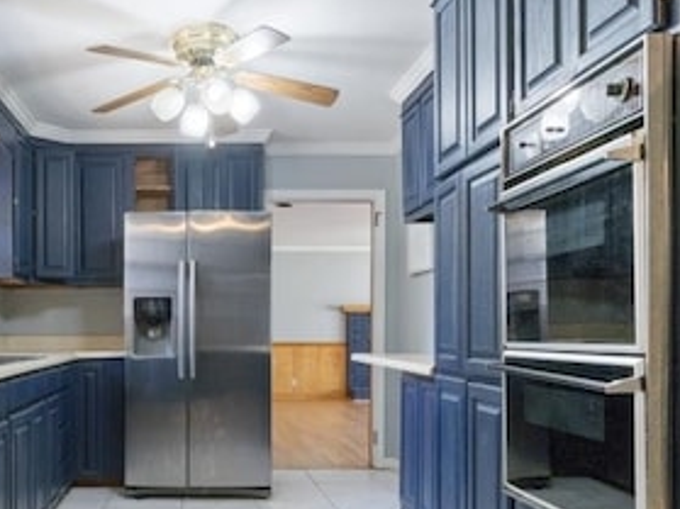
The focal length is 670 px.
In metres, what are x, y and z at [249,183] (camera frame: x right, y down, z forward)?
(-0.64, -0.47, 4.58)

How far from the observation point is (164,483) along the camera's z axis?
12.3 feet

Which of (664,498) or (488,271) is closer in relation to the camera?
(664,498)

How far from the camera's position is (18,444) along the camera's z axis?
2507 mm

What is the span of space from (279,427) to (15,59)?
4645mm

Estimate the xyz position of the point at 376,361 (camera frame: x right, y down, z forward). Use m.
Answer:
(0.16, 0.55, 3.43)

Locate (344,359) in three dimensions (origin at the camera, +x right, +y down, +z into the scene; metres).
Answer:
(0.00, 1.64, 10.38)

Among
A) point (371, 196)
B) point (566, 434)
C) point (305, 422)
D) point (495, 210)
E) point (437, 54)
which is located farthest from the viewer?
point (305, 422)

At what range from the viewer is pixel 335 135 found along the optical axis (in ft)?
16.0

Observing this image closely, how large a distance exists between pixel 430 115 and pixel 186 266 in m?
1.54

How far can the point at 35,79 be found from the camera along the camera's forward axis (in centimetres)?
348

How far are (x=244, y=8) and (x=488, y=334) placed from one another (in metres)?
1.73

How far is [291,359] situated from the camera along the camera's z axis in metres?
10.3

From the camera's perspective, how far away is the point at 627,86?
151cm

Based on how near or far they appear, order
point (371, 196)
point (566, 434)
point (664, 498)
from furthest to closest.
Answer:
1. point (371, 196)
2. point (566, 434)
3. point (664, 498)

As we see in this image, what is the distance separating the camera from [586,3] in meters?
1.75

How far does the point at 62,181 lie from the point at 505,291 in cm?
327

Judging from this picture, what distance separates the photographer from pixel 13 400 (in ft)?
8.06

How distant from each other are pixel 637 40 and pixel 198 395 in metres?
3.02

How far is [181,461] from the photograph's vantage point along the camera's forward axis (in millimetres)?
3793

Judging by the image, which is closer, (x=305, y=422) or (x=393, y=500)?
(x=393, y=500)

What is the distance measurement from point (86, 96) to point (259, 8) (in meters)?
1.36

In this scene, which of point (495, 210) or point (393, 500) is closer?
point (495, 210)
